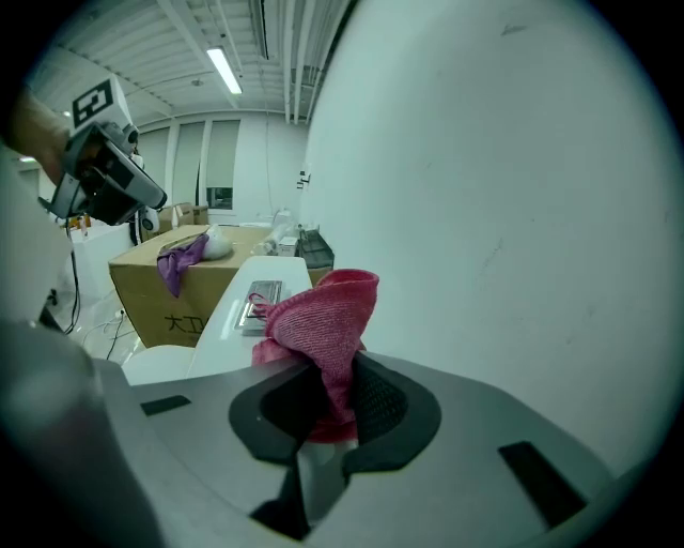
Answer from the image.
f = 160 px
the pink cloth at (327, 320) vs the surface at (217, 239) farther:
surface at (217, 239)
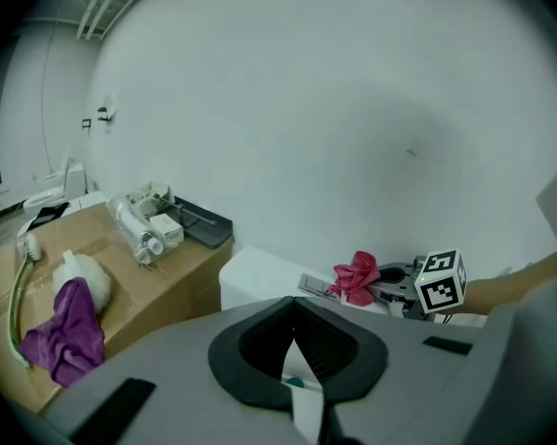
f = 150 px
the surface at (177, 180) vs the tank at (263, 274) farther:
surface at (177, 180)
